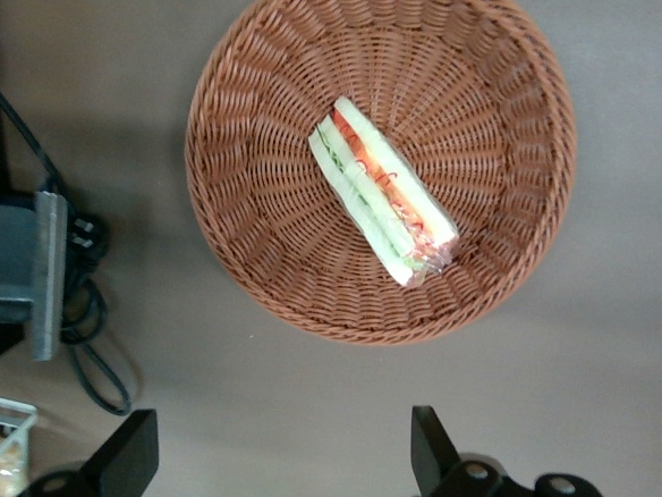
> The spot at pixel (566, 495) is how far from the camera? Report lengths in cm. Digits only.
9.1
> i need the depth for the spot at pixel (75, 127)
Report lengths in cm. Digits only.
40.2
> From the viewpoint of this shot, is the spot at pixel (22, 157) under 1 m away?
Yes.
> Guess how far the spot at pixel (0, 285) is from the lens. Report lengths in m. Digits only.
0.395
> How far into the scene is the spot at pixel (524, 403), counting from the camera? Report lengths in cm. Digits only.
45.2
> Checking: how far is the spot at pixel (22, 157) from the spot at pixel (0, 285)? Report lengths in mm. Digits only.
119
